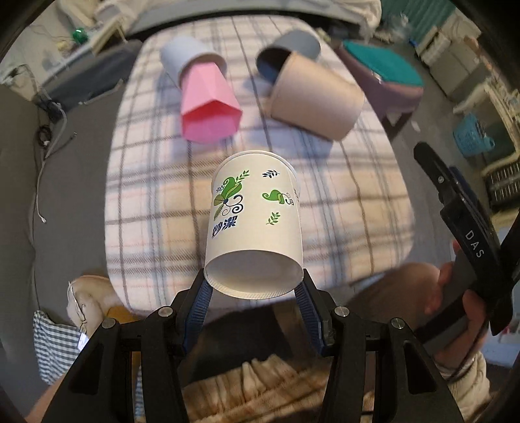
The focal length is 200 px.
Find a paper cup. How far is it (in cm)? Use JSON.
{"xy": [253, 246], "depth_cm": 8.7}
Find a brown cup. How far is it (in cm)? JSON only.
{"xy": [311, 97], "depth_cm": 16.0}
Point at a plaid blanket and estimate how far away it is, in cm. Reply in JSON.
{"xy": [354, 201], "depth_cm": 20.8}
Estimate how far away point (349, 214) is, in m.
0.20
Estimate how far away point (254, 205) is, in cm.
10.0
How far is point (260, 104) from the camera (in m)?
0.23
